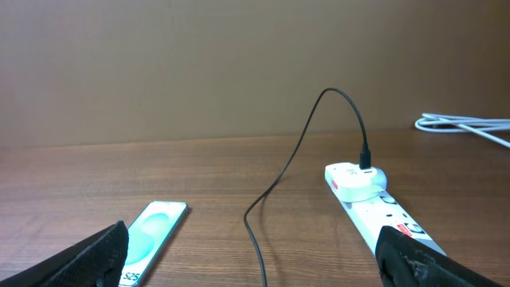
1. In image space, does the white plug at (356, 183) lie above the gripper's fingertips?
yes
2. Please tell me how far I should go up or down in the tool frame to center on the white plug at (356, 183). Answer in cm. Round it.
down 12
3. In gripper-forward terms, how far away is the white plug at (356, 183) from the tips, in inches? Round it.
9
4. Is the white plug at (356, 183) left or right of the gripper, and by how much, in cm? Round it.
right 14
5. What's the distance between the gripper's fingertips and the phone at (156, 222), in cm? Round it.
33
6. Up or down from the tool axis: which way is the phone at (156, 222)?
down
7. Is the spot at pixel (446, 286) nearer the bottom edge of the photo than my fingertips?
yes
